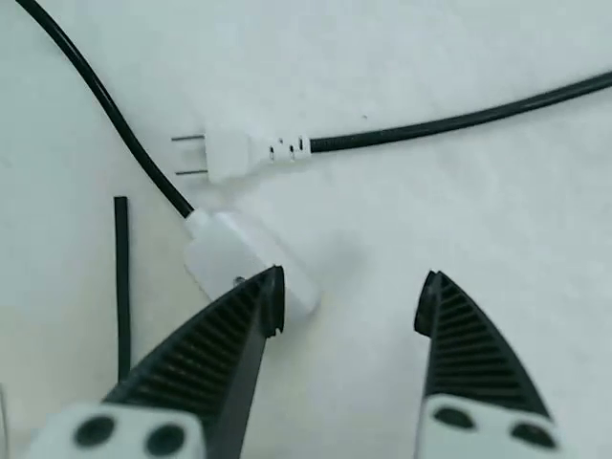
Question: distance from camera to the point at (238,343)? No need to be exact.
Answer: Somewhere near 101 mm.

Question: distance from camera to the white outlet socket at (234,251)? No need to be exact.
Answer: Somewhere near 167 mm.

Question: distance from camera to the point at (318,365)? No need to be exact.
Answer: Somewhere near 176 mm.

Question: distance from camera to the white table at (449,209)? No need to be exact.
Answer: Somewhere near 152 mm.

